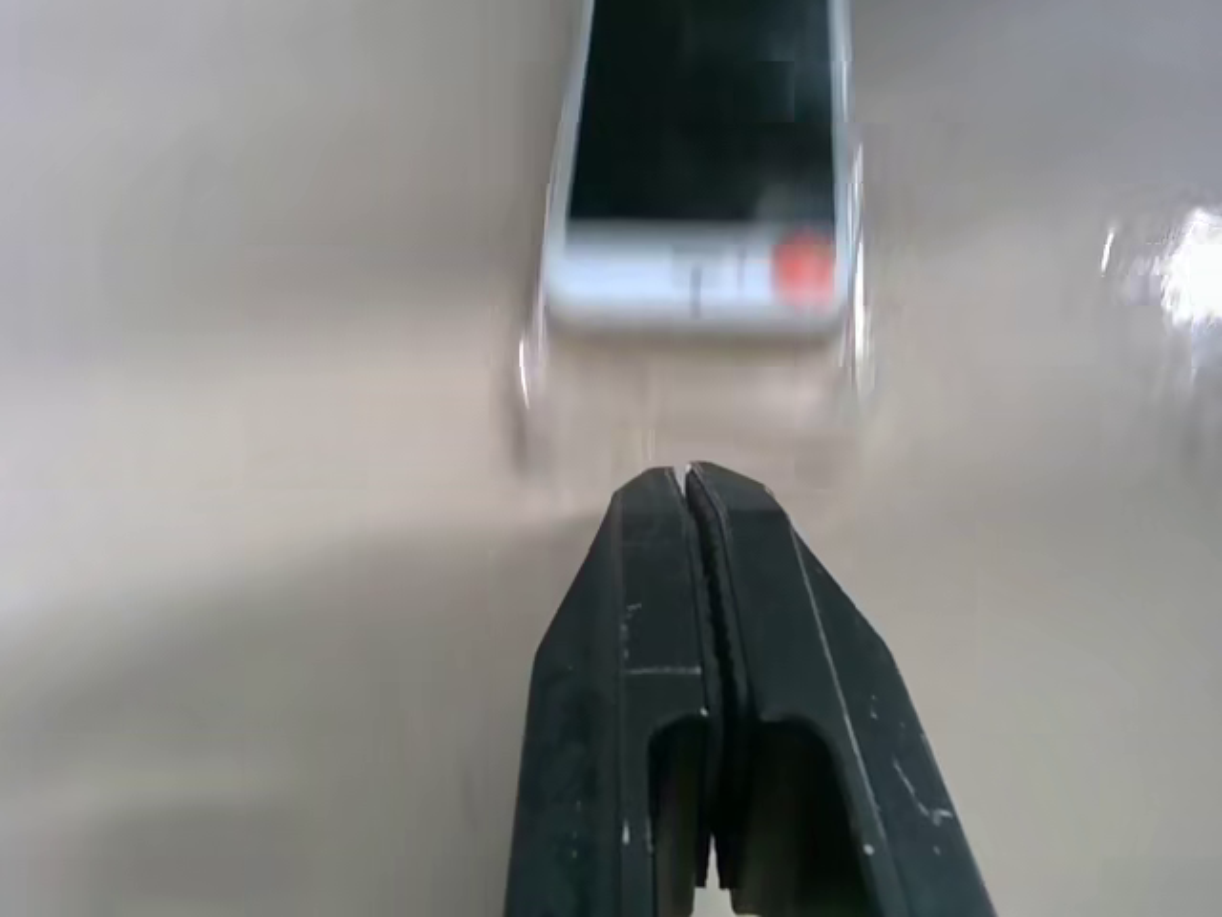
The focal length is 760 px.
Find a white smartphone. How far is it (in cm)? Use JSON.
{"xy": [707, 186], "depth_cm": 12.9}
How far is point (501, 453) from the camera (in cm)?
12.0
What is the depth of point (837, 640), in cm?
6.4
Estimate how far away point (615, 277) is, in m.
0.129
